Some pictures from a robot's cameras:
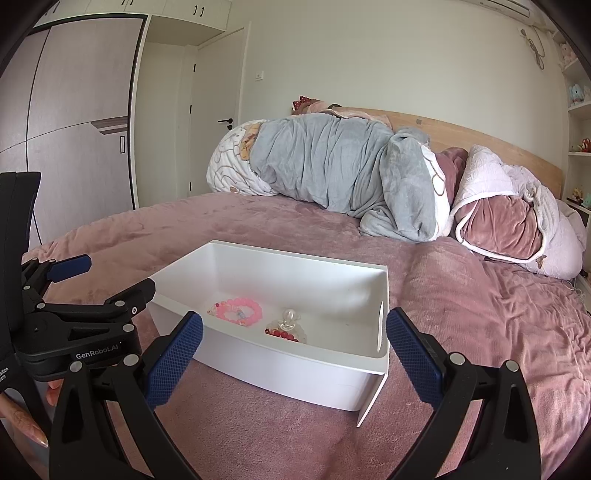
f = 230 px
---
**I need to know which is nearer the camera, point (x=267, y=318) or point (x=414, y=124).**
It's point (x=267, y=318).

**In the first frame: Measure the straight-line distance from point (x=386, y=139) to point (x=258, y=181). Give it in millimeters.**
They're about 569mm apart.

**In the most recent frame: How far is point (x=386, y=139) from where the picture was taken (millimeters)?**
Approximately 751mm.

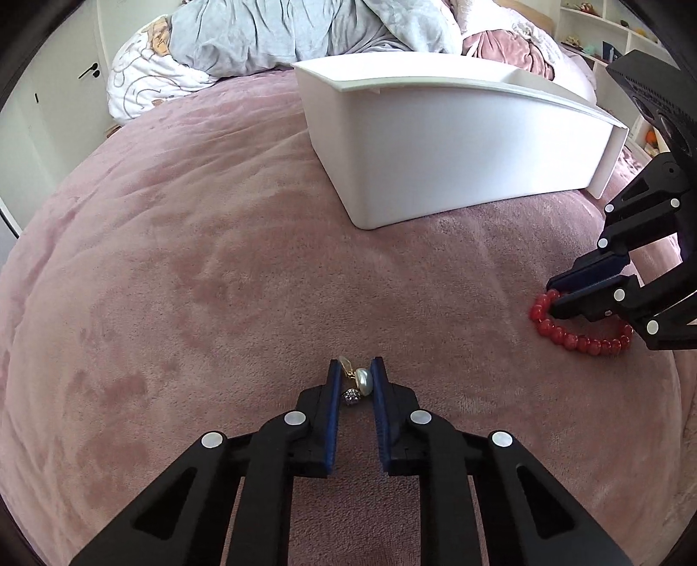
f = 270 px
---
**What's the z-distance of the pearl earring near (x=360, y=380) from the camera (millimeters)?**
The pearl earring near (x=360, y=380) sits about 109mm away.

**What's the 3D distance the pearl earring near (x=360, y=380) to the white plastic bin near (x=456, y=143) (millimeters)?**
Around 134mm.

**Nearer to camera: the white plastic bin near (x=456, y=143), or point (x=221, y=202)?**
It's the white plastic bin near (x=456, y=143).

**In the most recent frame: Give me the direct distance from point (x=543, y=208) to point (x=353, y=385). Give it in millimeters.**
I'd say 201mm.

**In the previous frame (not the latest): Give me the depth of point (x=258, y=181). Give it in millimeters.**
967mm from the camera.

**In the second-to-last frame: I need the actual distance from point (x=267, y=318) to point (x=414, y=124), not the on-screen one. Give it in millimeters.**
roughly 1284mm

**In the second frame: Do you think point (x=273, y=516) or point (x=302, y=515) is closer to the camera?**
Pretty sure it's point (x=273, y=516).

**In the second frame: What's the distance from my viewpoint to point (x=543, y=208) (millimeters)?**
I'd estimate 168mm.

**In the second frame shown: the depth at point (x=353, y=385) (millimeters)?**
Looks like 112mm.

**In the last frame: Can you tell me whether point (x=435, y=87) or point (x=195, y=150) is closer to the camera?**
Going with point (x=435, y=87).

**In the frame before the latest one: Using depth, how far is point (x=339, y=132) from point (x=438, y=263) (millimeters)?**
approx 645mm

